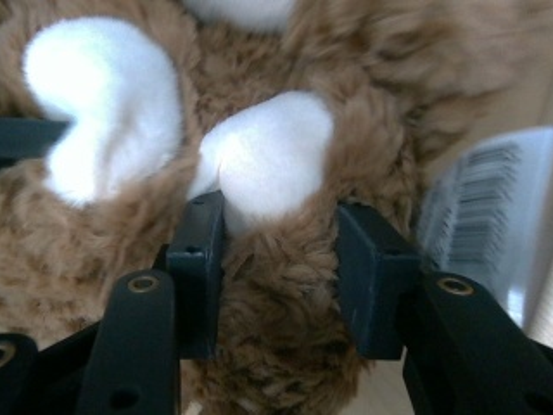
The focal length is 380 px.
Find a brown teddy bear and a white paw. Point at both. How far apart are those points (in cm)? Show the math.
Brown teddy bear: at (287, 102), depth: about 8.4 cm
White paw: at (261, 149), depth: about 8.1 cm
Difference in the image plane: about 1.3 cm
Depth difference = 8.4 - 8.1 = 0.3 cm
Distance = sqrt(difference in the image plane^2 + depth difference^2) = sqrt(1.3^2 + 0.3^2) = 1.3 cm
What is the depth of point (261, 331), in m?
0.085
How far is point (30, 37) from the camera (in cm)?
8.8
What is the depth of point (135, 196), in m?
0.081
